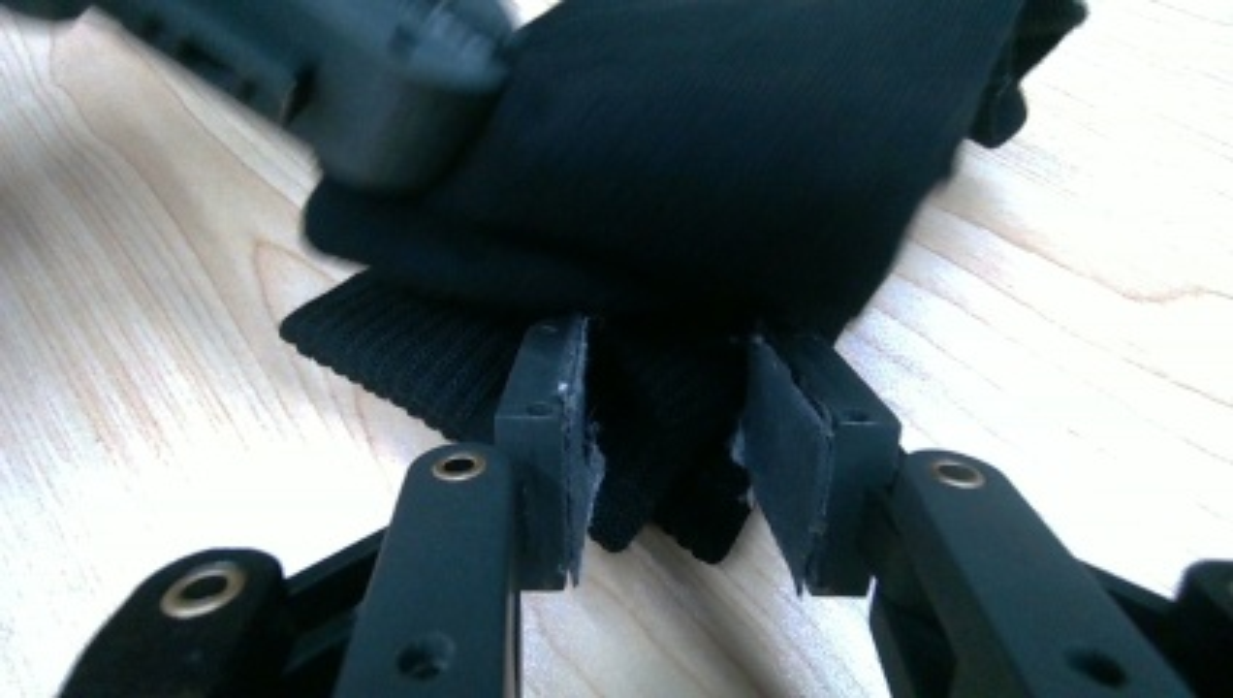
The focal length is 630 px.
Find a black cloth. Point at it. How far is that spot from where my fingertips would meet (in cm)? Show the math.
Where the fingertips would meet: pixel (664, 397), depth: about 11.2 cm
Black cloth: pixel (705, 164), depth: about 7.5 cm
Ahead = object depth - fingertip depth = 7.5 - 11.2 = -3.7 cm
Right of the fingertips: about 0.2 cm
Down from the fingertips: about -3.0 cm
Distance = sqrt(ahead^2 + right^2 + down^2) = sqrt((-3.7)^2 + 0.2^2 + (-3.0)^2) = 4.8 cm
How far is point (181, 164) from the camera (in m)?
0.156
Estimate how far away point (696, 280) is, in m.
0.086
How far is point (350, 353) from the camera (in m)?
0.098
